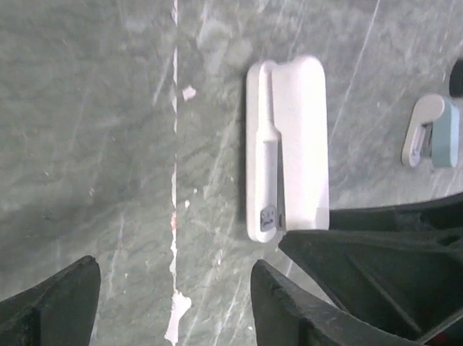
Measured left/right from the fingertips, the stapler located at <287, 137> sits 6 cm right.
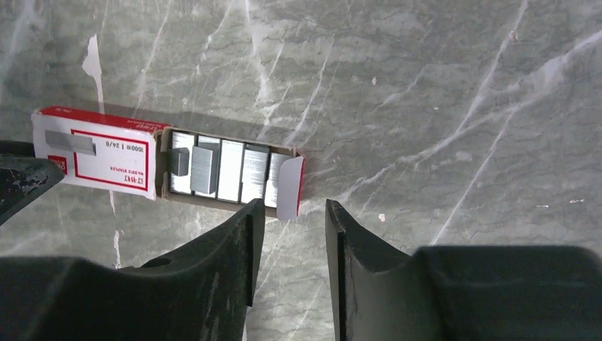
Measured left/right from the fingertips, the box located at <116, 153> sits 9 cm left.
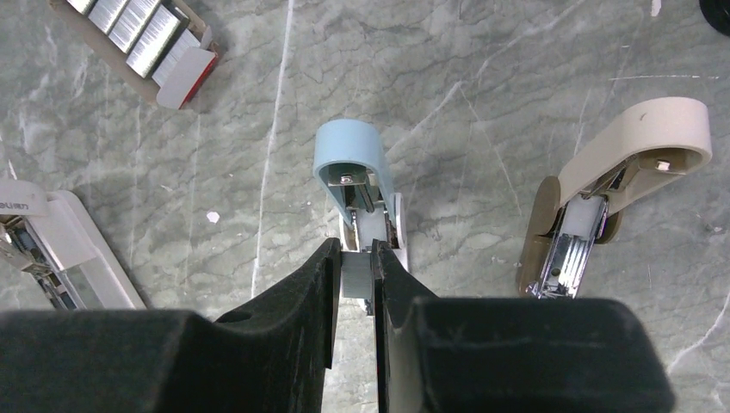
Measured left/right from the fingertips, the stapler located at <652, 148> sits 8 cm right.
